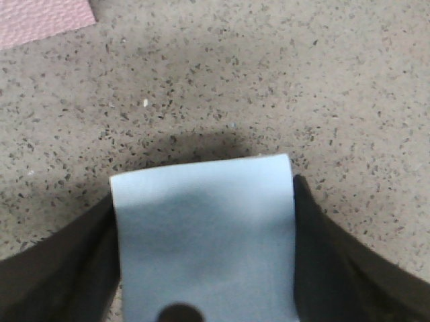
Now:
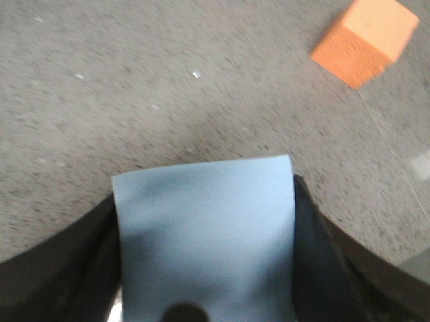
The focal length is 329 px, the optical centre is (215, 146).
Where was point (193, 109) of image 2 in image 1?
[398, 235]
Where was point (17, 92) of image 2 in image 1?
[137, 131]
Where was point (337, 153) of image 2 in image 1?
out of view
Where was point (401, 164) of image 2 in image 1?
out of view
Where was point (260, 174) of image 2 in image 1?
moved
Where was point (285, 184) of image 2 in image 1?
moved
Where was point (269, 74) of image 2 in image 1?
out of view
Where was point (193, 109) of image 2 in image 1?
[397, 235]
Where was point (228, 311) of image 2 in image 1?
moved
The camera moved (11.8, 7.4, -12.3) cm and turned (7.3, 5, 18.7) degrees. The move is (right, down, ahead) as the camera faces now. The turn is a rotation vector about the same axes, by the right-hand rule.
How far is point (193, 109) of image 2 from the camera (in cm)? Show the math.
In image 1: (398, 235)
Lens distortion: small
With the camera's turn undone = (398, 235) rotated by (-7.3, -5, -18.7) degrees = (392, 217)
Disparity in x = 392 − 193 = 199 px
Pixels from centre = 392 − 215 = 177 px
Depth = (focal length × move right − pixels from centre × move ahead) ÷ disparity = (329 × 11.8 − 177 × (-12.3)) ÷ 199 = (3882.2 − (-2177.1)) ÷ 199 = 6059.3 ÷ 199 = 30.4 cm
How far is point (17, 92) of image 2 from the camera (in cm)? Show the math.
In image 1: (137, 131)
Lens distortion: small
With the camera's turn undone = (137, 131) rotated by (-7.3, -5, -18.7) degrees = (112, 204)
Disparity in y = 204 − 92 = 112 px
Pixels from centre = 204 − 146 = 58 px
Depth = (focal length × move down − pixels from centre × move ahead) ÷ disparity = (329 × 7.4 − 58 × (-12.3)) ÷ 112 = (2434.6 − (-713.4)) ÷ 112 = 3148 ÷ 112 = 28.1 cm
